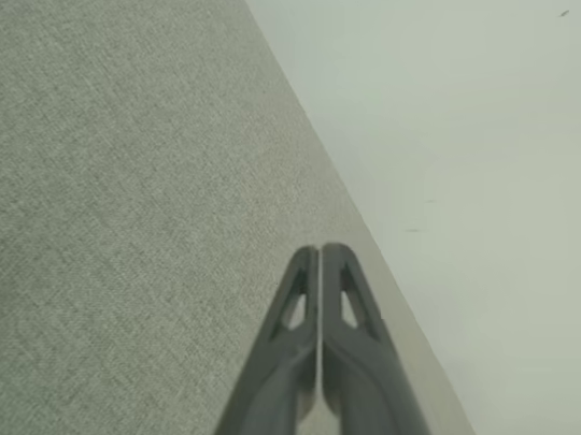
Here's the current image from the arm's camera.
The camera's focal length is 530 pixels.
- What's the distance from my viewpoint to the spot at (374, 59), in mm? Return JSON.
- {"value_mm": 601}
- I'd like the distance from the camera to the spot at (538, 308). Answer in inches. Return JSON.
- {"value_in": 28.1}
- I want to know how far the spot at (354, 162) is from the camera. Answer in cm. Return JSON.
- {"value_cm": 65.9}
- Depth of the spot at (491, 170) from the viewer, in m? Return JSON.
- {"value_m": 0.637}
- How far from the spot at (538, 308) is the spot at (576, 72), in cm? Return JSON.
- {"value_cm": 32.6}
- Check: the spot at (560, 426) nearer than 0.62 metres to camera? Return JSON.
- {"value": false}
